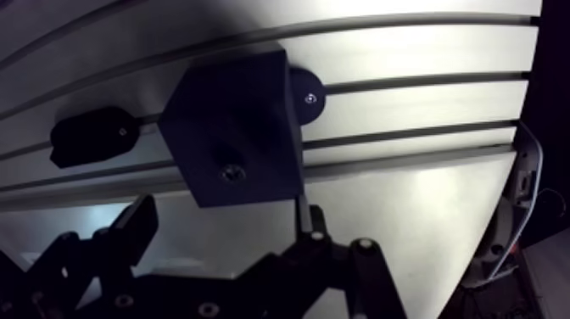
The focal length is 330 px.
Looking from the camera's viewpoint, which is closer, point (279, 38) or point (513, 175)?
point (279, 38)

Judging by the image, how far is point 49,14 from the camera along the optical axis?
18.5 cm

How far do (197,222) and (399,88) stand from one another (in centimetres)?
24.1

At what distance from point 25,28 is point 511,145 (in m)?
0.455

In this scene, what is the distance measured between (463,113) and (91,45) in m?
0.307

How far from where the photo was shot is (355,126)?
0.257 m

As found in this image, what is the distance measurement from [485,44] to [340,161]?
16.0 centimetres

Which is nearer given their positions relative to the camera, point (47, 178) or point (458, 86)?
point (458, 86)

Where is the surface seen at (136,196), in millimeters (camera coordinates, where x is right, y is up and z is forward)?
(-148, -29, 308)

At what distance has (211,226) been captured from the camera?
0.341 metres

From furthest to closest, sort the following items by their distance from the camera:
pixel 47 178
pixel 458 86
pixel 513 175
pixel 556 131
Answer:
pixel 556 131 > pixel 47 178 > pixel 513 175 > pixel 458 86

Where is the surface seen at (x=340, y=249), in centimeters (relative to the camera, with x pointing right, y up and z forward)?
(2.3, -3.2, 12.6)

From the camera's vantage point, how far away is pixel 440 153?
0.888 ft

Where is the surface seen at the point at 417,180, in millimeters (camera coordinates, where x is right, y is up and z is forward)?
(126, -11, 282)

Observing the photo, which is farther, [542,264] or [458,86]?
[542,264]

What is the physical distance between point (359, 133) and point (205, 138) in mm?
134

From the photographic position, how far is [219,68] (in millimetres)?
212

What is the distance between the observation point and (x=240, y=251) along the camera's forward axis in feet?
1.220

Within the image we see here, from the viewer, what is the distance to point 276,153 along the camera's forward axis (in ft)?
0.614

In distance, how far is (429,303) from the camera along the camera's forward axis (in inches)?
18.38

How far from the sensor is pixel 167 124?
6.95 inches

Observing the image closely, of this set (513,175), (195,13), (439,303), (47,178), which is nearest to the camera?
(195,13)

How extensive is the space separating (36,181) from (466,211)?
19.83 inches
